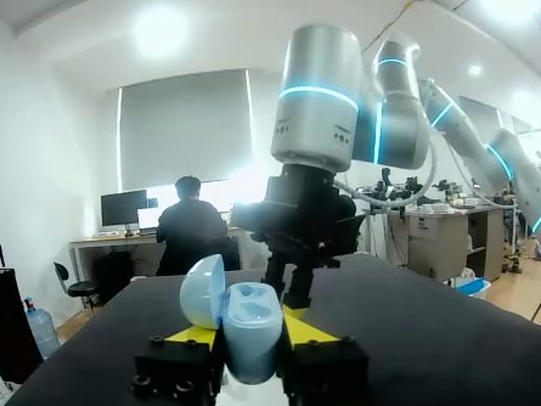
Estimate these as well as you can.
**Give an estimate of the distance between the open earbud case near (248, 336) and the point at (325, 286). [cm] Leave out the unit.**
44

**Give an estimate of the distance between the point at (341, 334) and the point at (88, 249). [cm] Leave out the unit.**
261

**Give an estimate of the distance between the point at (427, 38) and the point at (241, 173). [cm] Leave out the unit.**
252

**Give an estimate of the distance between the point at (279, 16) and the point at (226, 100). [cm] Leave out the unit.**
116

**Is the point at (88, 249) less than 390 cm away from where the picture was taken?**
yes

